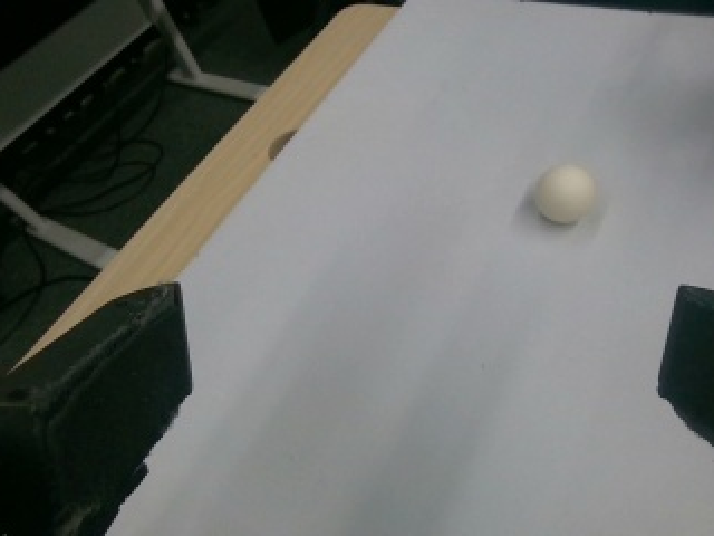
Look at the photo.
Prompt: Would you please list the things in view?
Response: Ball, white sheet, wooden table, gripper jaws, cables, metal legs

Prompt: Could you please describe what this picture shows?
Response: A small off-white ball rests on a white sheet covering a wooden table, with two dark gripper jaws at the sides and cables on the floor in the background.

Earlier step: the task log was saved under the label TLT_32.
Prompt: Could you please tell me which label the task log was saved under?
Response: TLT_32

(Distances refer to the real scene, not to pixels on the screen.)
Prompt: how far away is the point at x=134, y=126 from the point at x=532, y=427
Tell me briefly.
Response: That's roughly 1884 mm.

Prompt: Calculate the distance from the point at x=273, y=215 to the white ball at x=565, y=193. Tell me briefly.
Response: Best guess: 228 mm.

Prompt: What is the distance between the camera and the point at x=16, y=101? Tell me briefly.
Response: I'd estimate 1445 mm.

